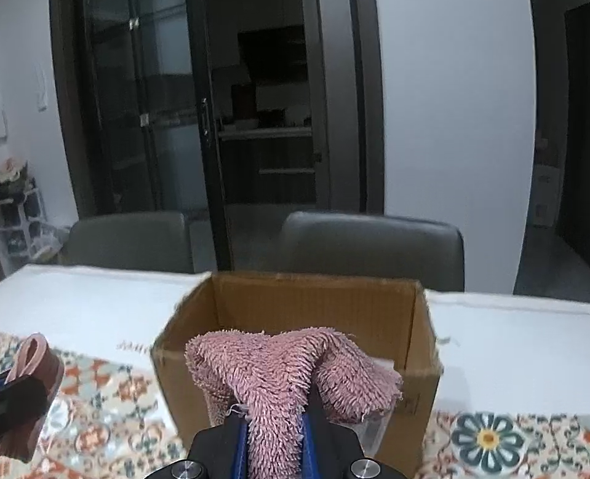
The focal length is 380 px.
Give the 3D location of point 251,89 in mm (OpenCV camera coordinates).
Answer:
(-403, -1501, 3548)

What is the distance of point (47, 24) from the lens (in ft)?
4.783

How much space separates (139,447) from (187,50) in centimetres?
162.0

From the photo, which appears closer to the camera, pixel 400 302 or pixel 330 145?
pixel 400 302

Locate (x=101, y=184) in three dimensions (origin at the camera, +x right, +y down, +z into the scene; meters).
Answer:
(-1.043, -0.330, 1.876)

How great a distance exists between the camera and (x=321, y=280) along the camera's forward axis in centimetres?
39.4

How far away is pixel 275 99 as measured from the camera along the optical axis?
355.5cm

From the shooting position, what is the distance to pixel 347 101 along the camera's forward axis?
1490 mm

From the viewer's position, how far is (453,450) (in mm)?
332

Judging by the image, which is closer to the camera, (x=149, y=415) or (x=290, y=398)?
(x=290, y=398)

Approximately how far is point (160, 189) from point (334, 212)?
1299mm

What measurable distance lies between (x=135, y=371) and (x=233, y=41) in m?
3.562

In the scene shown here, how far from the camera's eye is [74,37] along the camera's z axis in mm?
1551

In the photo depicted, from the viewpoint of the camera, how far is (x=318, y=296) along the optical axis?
1.305ft

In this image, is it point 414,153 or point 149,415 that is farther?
point 414,153

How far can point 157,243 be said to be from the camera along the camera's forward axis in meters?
0.824

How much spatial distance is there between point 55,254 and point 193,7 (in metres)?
1.391
